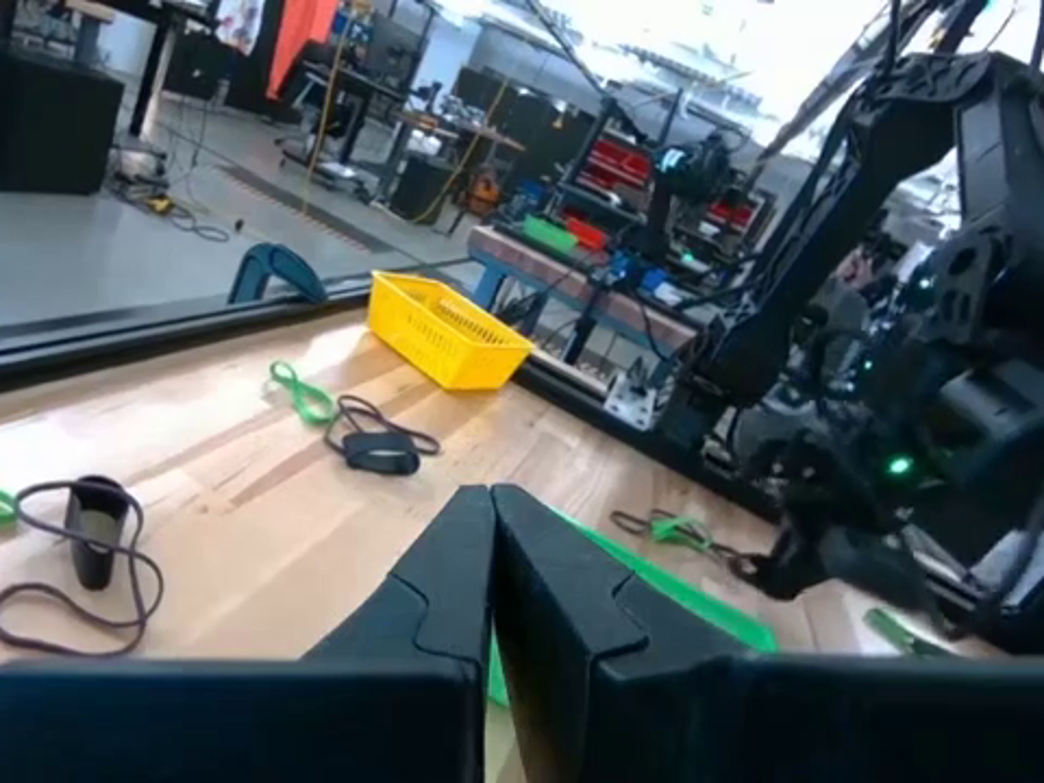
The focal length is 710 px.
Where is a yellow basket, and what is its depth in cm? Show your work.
Pixel: (429, 322)
Endpoints: (373, 287), (508, 379)
Size in the image = sqrt((508 - 373)**2 + (379 - 287)**2) = 163 px
Real size ~ 16.2 cm
Distance from the camera = focal length * real size / size in the image = 710 * 16.2 / 163 = 70.6 cm
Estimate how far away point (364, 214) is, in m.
5.673
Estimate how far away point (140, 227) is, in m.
3.490
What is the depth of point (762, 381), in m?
0.674
